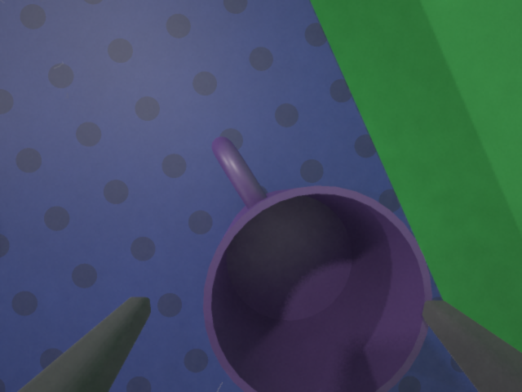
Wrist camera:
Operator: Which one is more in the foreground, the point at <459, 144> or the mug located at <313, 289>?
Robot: It's the mug located at <313, 289>.
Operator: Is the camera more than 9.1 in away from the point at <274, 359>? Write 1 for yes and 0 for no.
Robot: 0
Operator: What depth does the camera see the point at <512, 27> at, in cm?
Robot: 18.5 cm from the camera.
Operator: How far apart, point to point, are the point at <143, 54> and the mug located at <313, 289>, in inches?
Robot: Roughly 7.5 in.
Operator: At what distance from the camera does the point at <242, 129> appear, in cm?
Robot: About 17.8 cm from the camera.
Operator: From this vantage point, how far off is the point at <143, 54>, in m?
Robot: It's roughly 0.174 m from the lens.
